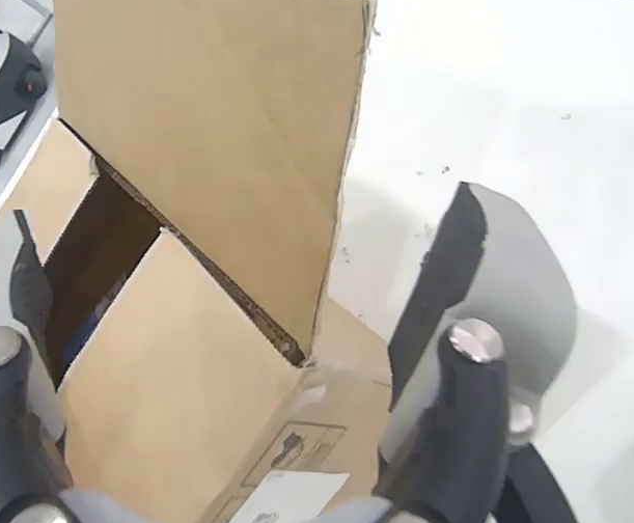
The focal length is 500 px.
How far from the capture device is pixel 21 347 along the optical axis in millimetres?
81

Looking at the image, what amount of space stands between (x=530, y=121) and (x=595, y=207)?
70 millimetres

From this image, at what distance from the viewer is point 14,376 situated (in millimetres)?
77

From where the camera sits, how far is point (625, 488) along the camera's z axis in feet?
0.846

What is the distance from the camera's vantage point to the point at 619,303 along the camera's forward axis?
27.8 cm

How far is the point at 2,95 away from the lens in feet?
6.129

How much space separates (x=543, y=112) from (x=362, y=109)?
13.5cm

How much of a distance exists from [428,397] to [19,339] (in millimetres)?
70

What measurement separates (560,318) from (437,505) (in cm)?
4.2

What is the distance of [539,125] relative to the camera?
1.069 ft

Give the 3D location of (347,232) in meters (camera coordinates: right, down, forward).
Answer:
(0.019, -0.021, 0.382)

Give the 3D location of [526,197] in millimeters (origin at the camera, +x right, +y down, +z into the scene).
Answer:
(125, -39, 318)

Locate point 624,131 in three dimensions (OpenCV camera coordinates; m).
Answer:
(0.173, -0.074, 0.297)

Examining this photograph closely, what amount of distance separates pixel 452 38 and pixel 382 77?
6.0 cm

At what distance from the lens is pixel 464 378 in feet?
0.273

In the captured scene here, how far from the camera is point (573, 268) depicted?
0.964 feet

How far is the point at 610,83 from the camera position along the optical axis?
307 millimetres
